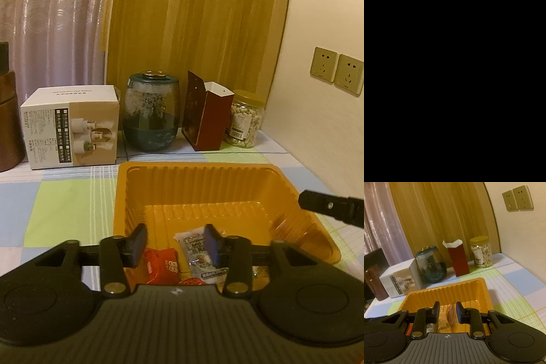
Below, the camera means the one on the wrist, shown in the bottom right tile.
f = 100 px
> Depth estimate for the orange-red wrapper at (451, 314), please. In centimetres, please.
29.3 centimetres
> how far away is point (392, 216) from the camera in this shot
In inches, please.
43.5 inches
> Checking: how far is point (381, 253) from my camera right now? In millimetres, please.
802 millimetres
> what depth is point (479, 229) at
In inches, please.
20.7 inches
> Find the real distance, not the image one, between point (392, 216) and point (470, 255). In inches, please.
49.9 inches
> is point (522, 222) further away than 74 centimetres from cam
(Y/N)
N
